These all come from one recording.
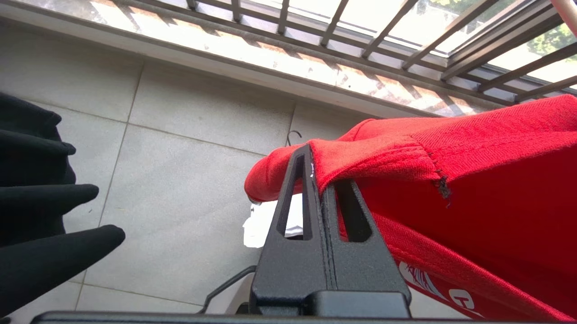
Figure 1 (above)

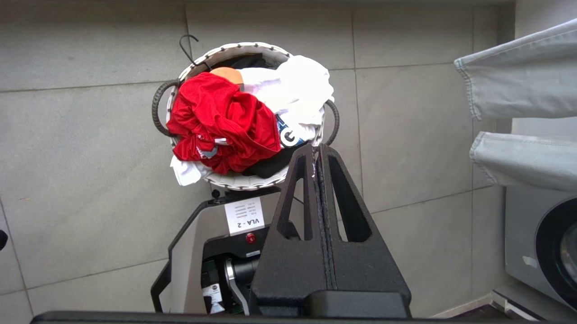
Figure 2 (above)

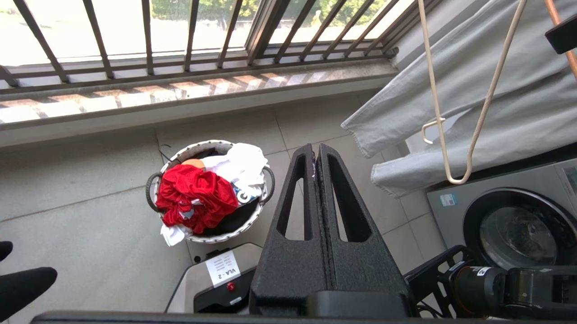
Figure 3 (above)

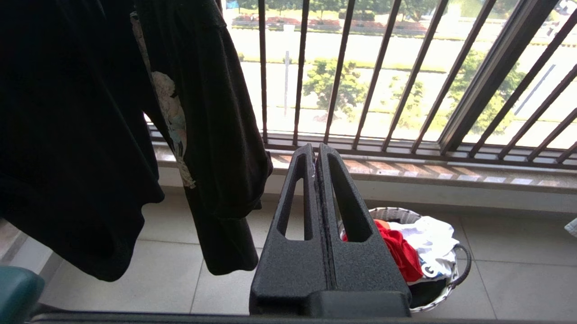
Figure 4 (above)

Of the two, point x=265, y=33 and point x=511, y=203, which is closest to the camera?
Pretty sure it's point x=265, y=33.
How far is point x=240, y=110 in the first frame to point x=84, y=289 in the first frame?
~89.0 centimeters
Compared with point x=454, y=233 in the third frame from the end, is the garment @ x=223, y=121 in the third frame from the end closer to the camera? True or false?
true
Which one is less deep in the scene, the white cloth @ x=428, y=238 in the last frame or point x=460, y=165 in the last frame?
The white cloth @ x=428, y=238 in the last frame is in front.
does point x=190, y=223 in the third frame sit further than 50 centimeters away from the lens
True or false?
true
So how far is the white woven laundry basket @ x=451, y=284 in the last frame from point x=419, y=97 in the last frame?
About 66.8 centimeters.
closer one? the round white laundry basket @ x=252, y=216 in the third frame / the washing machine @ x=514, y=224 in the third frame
The round white laundry basket is closest.
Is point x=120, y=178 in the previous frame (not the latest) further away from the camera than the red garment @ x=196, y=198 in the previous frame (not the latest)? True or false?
true
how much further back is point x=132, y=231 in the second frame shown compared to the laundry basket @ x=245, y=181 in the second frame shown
Something like 22.8 centimeters.
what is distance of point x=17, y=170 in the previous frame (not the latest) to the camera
111.8 centimeters or so.
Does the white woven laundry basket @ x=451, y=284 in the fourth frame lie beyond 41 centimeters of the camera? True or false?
true
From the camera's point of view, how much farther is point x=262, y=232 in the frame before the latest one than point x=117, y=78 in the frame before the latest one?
Roughly 39.7 centimeters farther from the camera.
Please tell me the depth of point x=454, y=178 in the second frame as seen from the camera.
Around 142.7 centimeters.
